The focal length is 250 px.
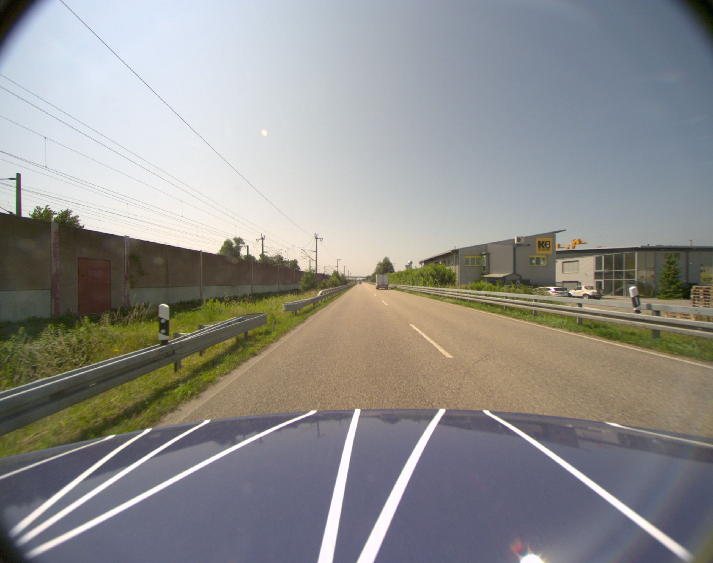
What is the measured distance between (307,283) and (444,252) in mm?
19291

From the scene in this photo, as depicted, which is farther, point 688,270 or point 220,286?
point 688,270

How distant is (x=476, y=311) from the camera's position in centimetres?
1293

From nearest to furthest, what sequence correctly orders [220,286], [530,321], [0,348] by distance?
[0,348] → [530,321] → [220,286]

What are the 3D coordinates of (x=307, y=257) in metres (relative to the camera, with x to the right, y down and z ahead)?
(-11.73, -6.22, 58.77)

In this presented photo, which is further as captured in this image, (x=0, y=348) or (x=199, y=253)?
(x=199, y=253)

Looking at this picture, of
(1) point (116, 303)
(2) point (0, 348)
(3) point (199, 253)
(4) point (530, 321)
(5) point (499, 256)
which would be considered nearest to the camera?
(2) point (0, 348)

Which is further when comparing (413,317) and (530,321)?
(413,317)

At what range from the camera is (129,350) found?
20.1 feet

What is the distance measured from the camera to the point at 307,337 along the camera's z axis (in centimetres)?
783

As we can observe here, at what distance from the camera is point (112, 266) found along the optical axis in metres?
10.1

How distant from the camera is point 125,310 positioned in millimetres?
10681

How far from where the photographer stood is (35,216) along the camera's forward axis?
39219mm

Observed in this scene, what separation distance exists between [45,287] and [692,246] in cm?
5775

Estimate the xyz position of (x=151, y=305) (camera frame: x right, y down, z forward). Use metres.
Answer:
(-9.92, 0.99, 12.03)

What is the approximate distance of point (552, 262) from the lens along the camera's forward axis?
32.0m

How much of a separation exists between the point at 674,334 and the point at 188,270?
62.5 ft

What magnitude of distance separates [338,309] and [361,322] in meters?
5.26

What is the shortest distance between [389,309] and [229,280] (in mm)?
12625

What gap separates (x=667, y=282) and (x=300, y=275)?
47734 millimetres

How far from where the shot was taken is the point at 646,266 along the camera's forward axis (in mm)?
32125

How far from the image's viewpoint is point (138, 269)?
35.9 ft

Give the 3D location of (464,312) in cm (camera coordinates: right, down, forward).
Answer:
(529, 140, 1239)
